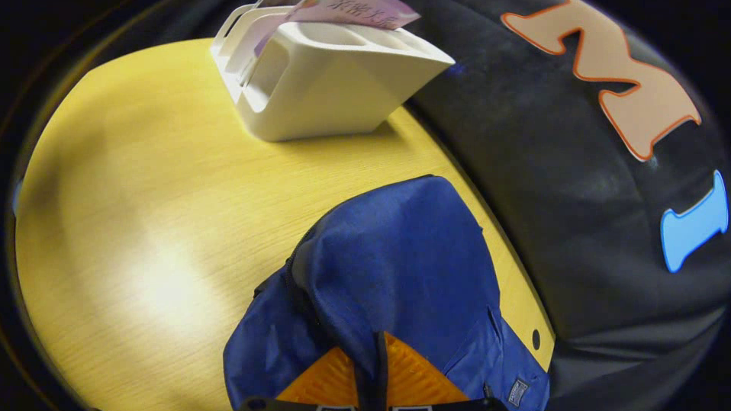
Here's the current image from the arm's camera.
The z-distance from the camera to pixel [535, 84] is 11.7 in.
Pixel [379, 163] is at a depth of 14.0 in.
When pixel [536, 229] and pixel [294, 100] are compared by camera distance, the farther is pixel [536, 229].
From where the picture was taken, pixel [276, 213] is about 9.1 in away.
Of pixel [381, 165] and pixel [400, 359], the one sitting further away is pixel [381, 165].
